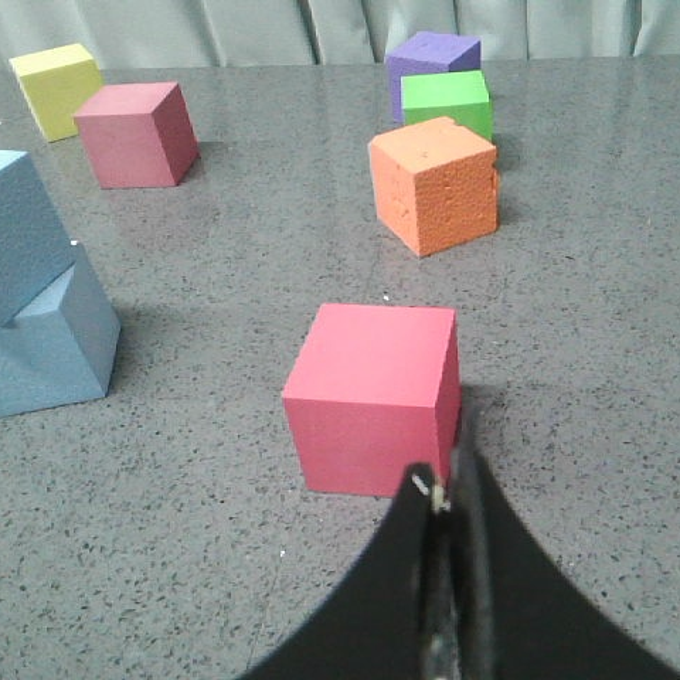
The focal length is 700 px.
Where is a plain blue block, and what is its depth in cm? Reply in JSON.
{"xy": [29, 244], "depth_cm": 32.8}
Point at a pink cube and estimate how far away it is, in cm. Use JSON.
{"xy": [371, 395], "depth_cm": 27.1}
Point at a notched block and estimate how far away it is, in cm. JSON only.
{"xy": [434, 173], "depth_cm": 41.7}
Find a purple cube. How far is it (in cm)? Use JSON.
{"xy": [431, 53], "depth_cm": 57.2}
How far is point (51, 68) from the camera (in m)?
0.60
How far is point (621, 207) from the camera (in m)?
0.48
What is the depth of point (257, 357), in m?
0.38
